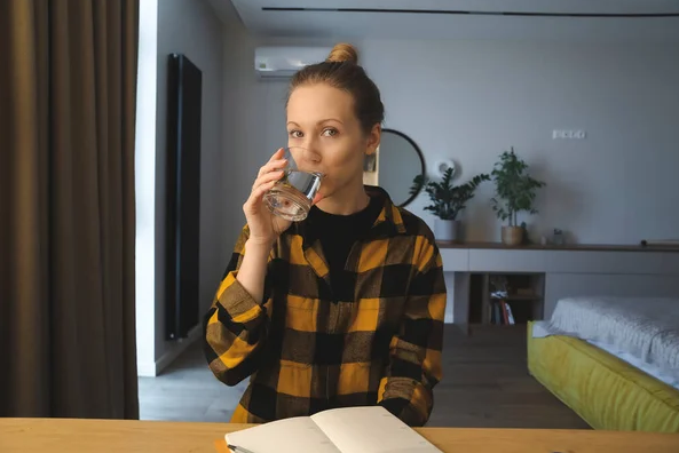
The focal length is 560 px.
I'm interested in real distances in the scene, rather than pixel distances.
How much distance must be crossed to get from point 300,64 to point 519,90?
1855mm

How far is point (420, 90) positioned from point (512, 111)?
79 centimetres

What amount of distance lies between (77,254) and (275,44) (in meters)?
3.35

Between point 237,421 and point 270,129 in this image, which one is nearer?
point 237,421

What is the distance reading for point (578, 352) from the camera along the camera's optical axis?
259cm

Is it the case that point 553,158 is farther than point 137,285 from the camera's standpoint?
Yes

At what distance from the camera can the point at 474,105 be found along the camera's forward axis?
15.4 feet

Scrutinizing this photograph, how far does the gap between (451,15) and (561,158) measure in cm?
160

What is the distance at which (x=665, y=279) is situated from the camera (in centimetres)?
416

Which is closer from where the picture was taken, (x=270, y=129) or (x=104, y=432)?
(x=104, y=432)

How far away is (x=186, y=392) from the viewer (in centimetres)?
279

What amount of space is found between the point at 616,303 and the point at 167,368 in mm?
2425

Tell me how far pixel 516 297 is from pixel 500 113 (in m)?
1.56

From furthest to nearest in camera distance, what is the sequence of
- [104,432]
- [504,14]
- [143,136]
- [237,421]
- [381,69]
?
[381,69] > [504,14] > [143,136] > [237,421] > [104,432]

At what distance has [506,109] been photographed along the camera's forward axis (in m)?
4.69

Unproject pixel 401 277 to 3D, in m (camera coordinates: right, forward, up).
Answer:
(0.12, 1.05, -0.10)

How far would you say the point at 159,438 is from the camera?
0.69 m

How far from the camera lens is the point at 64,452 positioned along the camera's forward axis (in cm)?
64

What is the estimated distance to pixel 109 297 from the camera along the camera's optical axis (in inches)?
73.1

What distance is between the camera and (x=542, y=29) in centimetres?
429

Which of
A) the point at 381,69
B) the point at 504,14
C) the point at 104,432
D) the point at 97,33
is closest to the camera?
the point at 104,432

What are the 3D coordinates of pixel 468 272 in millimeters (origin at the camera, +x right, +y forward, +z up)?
(972, 4181, -349)

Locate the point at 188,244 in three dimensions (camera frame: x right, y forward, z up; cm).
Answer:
(-94, 347, -11)
